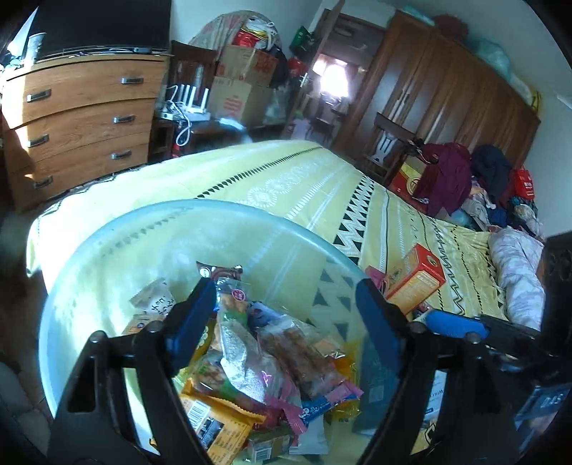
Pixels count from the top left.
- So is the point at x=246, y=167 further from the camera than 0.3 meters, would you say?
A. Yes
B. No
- A. Yes
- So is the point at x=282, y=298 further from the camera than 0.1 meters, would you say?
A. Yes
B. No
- A. Yes
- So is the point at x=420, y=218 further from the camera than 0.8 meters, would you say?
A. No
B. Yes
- B. Yes
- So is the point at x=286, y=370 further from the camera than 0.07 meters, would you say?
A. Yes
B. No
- A. Yes
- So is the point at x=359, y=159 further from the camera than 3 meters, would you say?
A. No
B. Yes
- A. No
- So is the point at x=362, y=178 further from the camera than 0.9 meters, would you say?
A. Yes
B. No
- A. Yes
